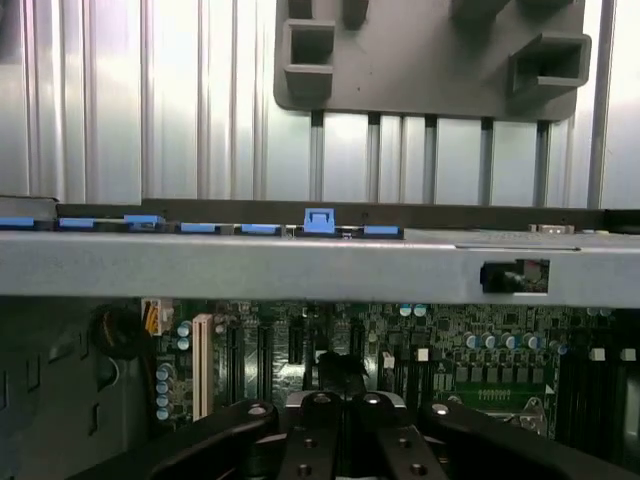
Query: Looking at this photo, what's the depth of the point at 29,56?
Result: 26.5 cm
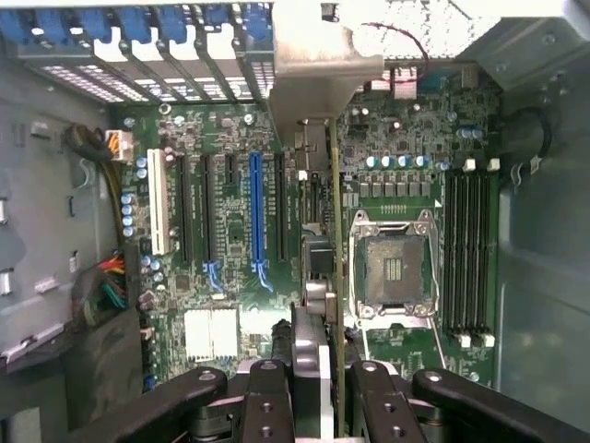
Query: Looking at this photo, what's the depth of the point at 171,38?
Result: 18.5 cm
